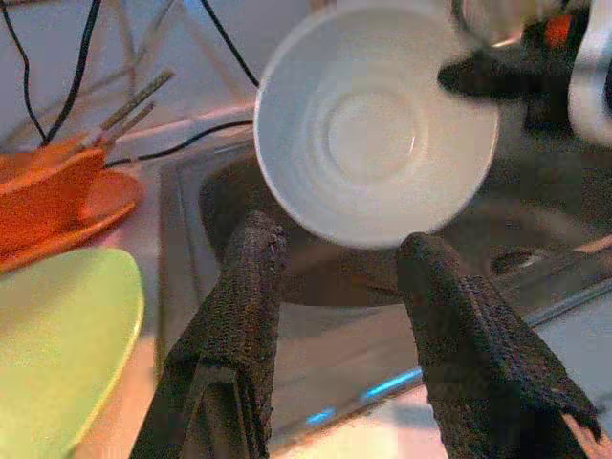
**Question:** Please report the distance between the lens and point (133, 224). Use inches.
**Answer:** 12.7 in

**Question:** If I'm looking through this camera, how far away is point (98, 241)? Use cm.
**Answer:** 30.4 cm

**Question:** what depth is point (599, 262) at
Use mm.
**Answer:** 183 mm

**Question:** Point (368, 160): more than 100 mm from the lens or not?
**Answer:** yes

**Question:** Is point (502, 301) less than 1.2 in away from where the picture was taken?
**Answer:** no

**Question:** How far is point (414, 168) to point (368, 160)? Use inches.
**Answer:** 1.4 in

